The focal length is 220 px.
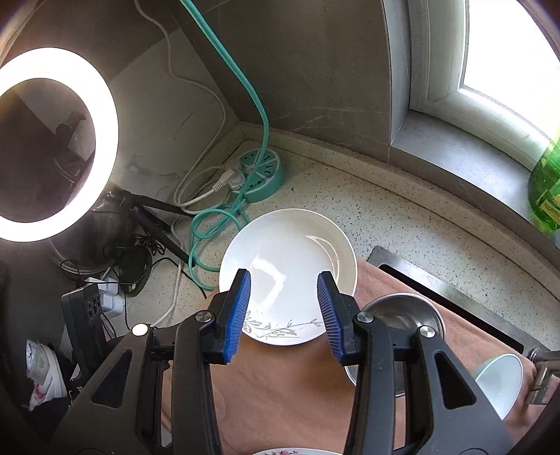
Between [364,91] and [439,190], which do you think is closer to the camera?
[364,91]

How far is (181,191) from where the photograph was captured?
40.5cm

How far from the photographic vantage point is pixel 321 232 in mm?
280

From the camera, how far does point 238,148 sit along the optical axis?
49.5cm

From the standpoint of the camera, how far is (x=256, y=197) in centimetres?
39.2

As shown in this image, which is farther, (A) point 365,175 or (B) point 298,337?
(A) point 365,175

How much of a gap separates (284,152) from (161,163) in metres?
0.258

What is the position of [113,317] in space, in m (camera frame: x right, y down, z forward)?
(-0.447, 0.254, 0.400)

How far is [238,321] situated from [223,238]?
321 millimetres

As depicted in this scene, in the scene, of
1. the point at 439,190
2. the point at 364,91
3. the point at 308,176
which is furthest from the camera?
the point at 308,176

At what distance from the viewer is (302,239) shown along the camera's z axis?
0.295 metres

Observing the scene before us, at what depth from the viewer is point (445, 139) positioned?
24.0 centimetres

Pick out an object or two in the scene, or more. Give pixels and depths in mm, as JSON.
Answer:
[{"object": "counter", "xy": [368, 217], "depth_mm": 323}, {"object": "pink cloth", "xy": [280, 392], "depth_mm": 216}]

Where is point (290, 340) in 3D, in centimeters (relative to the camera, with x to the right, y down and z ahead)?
(1.0, 13.8, 22.3)

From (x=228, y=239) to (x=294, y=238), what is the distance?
5.73 inches

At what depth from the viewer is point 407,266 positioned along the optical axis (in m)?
0.267

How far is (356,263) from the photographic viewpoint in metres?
0.265

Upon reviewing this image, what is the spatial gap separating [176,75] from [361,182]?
15.81 inches
